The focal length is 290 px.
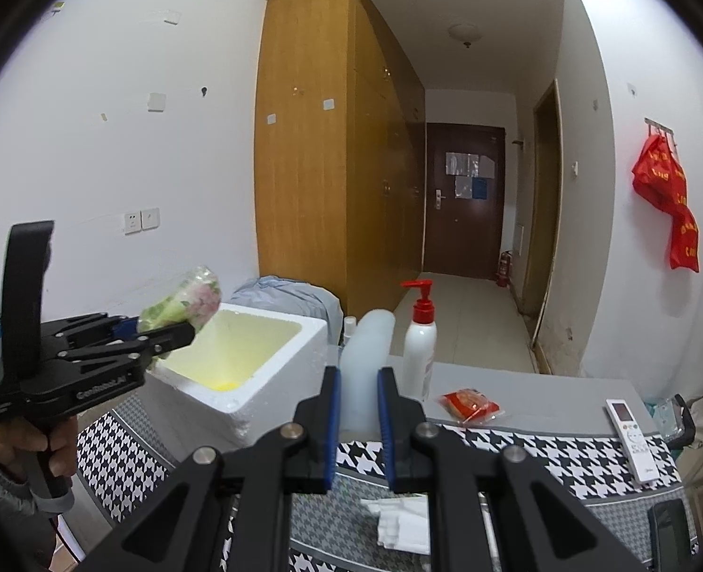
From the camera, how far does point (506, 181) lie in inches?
122.73

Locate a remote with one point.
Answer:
(628, 436)

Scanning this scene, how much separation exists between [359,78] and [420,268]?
2.81 metres

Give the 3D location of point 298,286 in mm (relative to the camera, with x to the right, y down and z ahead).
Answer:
(-291, 0, 1580)

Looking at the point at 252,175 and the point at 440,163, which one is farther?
the point at 440,163

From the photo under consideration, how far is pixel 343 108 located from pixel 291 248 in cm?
81.4

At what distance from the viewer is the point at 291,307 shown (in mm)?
1369

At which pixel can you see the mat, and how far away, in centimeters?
(560, 460), 25.6 centimeters

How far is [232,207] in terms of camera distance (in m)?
1.44

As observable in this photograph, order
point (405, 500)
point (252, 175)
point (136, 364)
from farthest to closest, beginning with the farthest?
point (252, 175) → point (405, 500) → point (136, 364)

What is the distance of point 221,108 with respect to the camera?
1.20 metres

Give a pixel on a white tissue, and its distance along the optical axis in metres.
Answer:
(402, 523), 0.171 metres

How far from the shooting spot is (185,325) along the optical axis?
190 mm

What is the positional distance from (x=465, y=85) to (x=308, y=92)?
2.71 metres

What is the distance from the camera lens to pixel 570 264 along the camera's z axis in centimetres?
134.1

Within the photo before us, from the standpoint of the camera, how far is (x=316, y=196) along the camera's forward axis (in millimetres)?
1446

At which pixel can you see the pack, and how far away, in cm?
[183,305], 19.0 cm

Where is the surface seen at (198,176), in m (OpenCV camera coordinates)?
(-0.740, -0.536, 1.192)

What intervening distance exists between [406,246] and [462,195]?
1301 millimetres

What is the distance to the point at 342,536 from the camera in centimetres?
20.8

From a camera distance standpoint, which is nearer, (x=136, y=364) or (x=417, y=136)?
(x=136, y=364)
